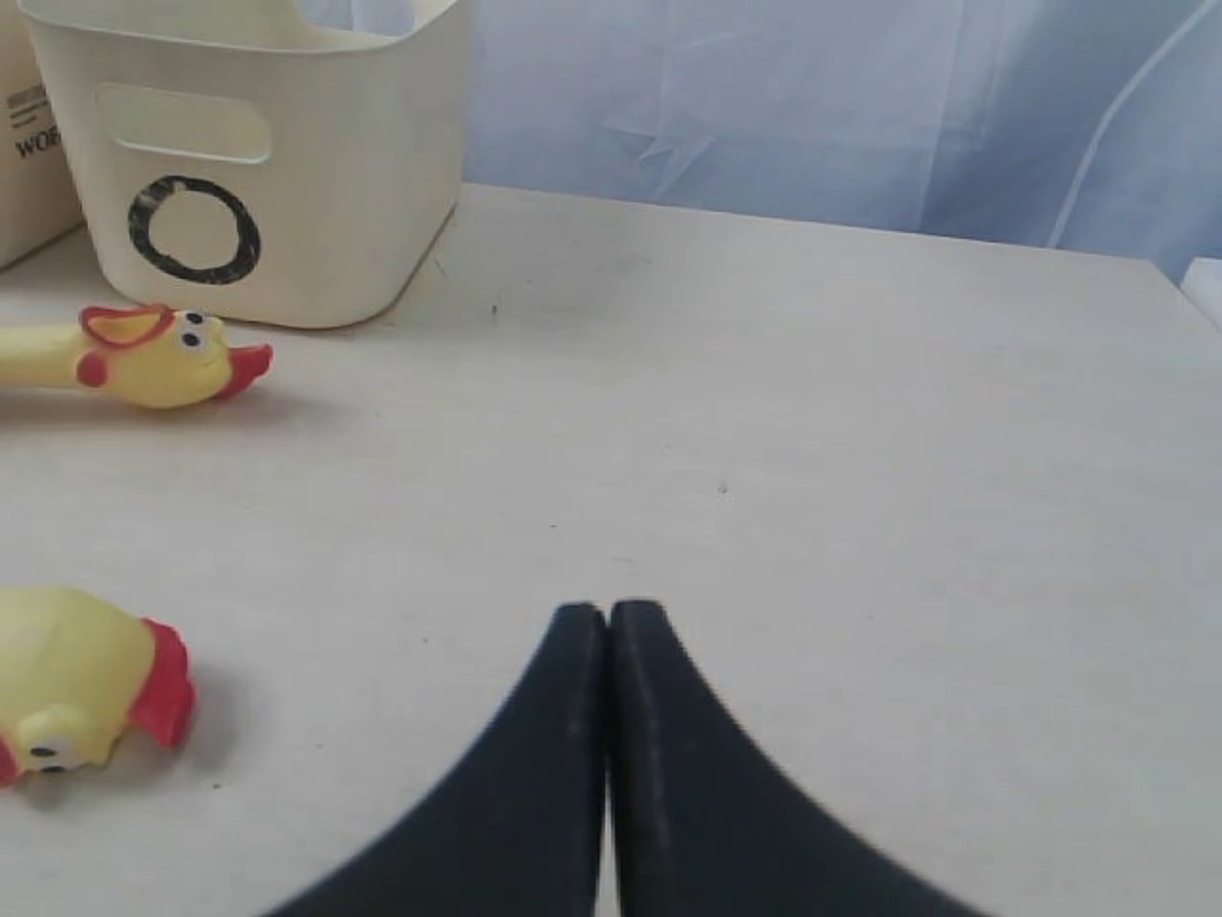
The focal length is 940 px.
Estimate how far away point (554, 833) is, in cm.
6.9
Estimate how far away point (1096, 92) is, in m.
0.719
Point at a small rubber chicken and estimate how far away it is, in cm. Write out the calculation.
Position in the image: (146, 354)
Edge pixels: (136, 308), (136, 404)
Apparent size = 404 - 308 = 96 px
True size ≈ 4.1 cm
Distance from the camera = focal length · true size / apparent size = 940 · 4.1 / 96 = 40.1 cm
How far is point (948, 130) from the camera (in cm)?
73.9
